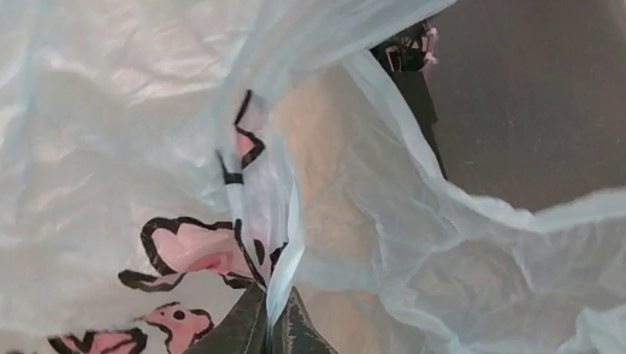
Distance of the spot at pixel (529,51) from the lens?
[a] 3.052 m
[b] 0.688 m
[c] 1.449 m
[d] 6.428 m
b
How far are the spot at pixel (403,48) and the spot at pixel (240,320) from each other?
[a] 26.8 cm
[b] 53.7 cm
b
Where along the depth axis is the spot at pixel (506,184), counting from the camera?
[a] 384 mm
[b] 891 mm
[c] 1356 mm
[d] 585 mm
d
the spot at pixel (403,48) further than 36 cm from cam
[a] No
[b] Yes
b
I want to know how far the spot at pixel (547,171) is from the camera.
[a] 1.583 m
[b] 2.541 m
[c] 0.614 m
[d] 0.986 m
c
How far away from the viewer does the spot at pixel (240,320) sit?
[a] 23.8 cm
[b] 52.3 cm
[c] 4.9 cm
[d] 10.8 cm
d
